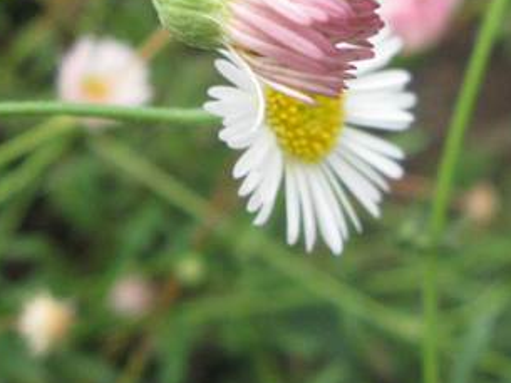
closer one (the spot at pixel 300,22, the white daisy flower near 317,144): the spot at pixel 300,22
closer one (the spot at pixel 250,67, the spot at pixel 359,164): the spot at pixel 250,67
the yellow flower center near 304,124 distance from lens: 13.7 centimeters
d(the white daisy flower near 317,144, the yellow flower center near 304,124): 0.2 centimeters
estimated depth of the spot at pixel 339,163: 13.9 centimeters
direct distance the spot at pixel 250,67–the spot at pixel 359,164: 2.5 centimeters
